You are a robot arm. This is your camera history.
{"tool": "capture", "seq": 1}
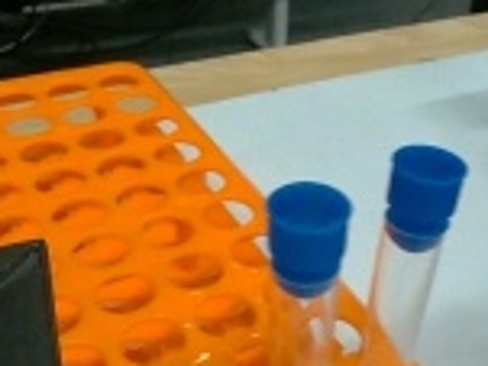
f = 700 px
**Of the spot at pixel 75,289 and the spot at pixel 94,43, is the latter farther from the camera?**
Yes.

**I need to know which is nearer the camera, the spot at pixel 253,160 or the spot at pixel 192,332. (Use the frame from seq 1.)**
The closer one is the spot at pixel 192,332.

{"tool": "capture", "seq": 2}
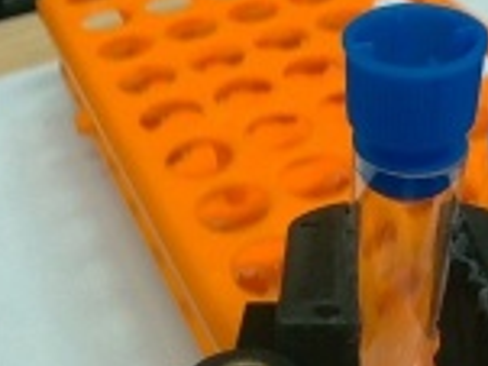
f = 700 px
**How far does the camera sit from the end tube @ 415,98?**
It's roughly 64 millimetres from the lens.

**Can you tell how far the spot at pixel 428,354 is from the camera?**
About 87 millimetres.

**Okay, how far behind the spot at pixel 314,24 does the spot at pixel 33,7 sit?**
It's 1596 millimetres deeper.

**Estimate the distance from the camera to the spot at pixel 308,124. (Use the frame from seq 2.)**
About 194 millimetres.

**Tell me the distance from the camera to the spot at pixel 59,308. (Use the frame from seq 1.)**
The spot at pixel 59,308 sits about 214 millimetres away.

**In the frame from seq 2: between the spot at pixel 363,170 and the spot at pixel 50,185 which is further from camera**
The more distant is the spot at pixel 50,185.

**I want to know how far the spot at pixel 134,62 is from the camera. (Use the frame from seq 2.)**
Approximately 228 millimetres.

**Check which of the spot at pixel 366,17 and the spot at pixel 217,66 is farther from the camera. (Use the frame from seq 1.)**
The spot at pixel 366,17, by depth.

